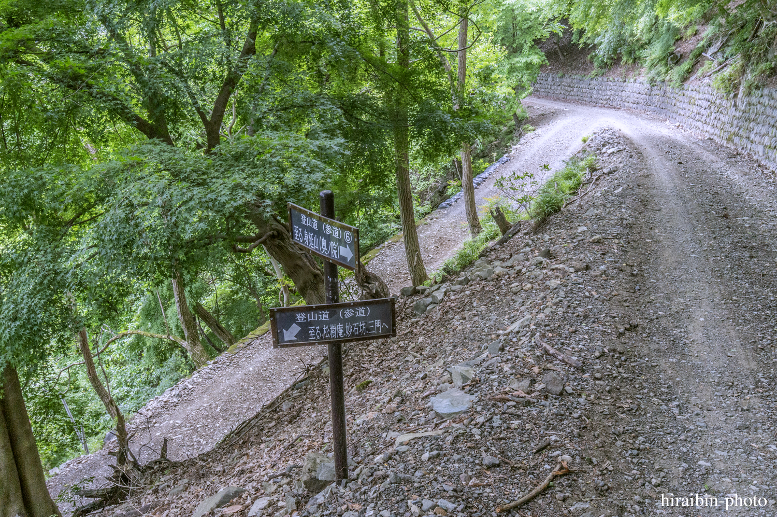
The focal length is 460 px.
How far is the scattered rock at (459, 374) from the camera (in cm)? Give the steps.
Edges: (452, 378), (473, 368)
Actual size ≈ 22.9 cm
Apparent size = √((473 − 452)² + (378 − 368)²) = 23 px
Depth = focal length × actual size / apparent size = 460 × 22.9 / 23 = 458.0 cm
